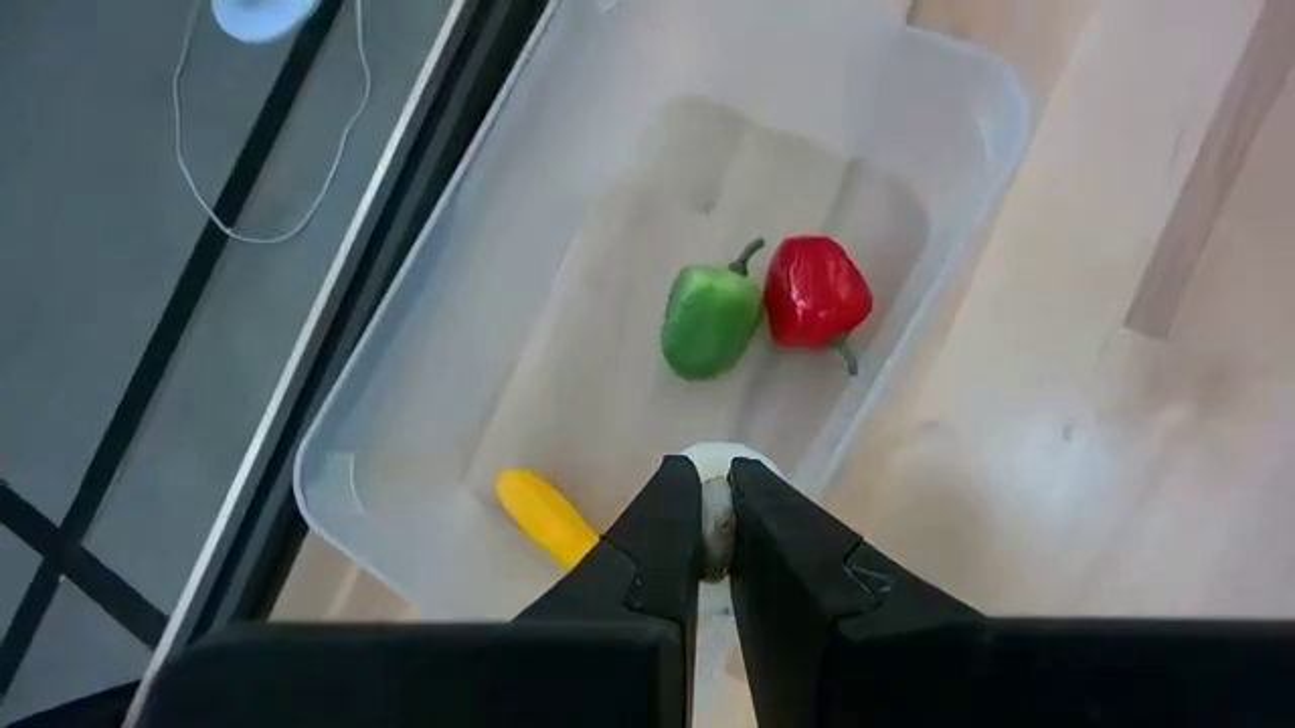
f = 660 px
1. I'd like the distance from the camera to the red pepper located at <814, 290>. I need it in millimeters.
Roughly 191 mm from the viewpoint.
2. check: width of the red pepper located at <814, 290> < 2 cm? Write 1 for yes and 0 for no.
0
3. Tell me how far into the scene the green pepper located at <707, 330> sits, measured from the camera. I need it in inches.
7.8 in from the camera.
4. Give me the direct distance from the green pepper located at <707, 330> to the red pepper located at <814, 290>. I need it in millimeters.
About 33 mm, straight-line.
